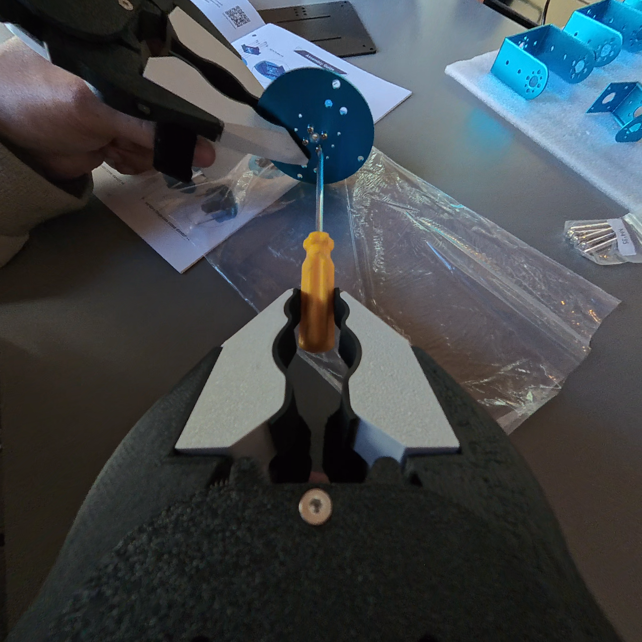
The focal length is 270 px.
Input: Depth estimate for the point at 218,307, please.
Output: 0.178 m
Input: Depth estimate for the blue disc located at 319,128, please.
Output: 0.179 m
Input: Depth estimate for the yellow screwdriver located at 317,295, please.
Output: 0.136 m
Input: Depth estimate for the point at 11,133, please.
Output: 0.156 m
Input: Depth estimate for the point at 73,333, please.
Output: 0.172 m
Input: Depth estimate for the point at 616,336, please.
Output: 0.166 m
